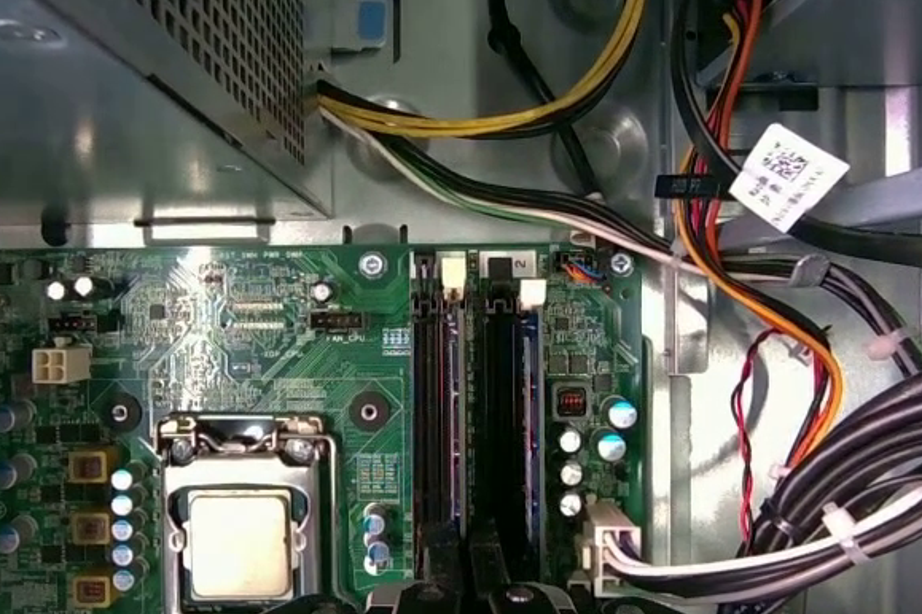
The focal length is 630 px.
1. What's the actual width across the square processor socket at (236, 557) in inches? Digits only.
1.2
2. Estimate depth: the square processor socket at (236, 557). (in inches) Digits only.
7.1
